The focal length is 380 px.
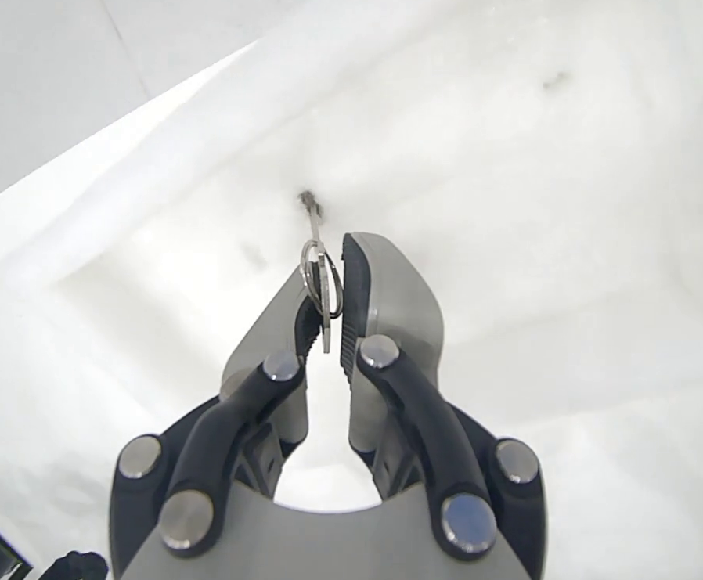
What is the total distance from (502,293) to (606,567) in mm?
231

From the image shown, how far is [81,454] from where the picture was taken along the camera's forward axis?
1.068ft

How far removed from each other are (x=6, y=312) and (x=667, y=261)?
15.68 inches

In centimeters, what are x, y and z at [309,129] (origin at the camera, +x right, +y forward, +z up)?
(-1.8, 15.0, 6.6)

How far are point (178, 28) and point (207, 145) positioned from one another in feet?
2.360

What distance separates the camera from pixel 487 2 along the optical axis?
0.117m

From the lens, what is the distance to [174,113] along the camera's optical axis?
16.1 centimetres

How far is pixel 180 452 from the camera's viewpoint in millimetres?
73

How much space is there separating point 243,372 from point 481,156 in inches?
4.54

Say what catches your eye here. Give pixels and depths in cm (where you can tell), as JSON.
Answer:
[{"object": "key", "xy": [325, 314], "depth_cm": 11.3}, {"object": "small steel split ring", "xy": [322, 279]}]

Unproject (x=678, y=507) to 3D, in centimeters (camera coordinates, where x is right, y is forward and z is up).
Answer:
(19.1, 21.3, -12.8)

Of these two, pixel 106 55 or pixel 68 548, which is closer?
pixel 68 548

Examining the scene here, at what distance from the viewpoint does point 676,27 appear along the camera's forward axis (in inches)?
4.36

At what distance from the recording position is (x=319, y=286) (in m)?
0.115

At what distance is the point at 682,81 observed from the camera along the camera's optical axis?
0.386 feet

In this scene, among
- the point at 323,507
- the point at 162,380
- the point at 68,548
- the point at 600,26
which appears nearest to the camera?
the point at 600,26

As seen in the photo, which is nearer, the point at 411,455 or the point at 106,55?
the point at 411,455

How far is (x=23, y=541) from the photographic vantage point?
18.51 inches
